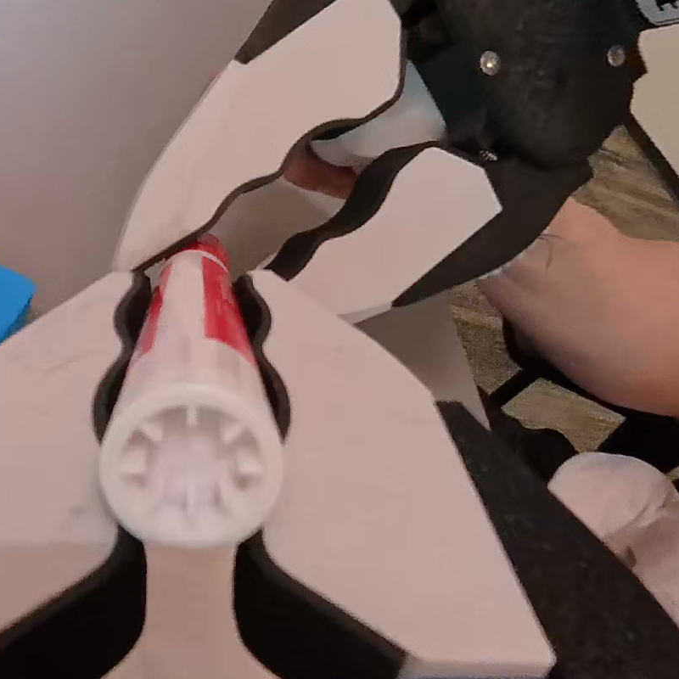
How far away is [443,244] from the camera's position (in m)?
0.18

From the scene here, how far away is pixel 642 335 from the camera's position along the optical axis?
410 millimetres

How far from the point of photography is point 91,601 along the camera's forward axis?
64 mm

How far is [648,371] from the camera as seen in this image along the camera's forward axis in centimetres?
42.0

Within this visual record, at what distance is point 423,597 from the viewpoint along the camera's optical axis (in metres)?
0.07

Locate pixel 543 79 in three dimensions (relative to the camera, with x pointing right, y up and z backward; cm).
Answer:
(4.8, 6.6, -19.0)

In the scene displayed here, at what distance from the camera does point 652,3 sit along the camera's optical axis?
19.6 centimetres

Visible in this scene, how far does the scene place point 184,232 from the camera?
5.93 inches

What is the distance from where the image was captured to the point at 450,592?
0.238 ft

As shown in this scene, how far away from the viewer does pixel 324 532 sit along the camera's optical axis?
0.08 m
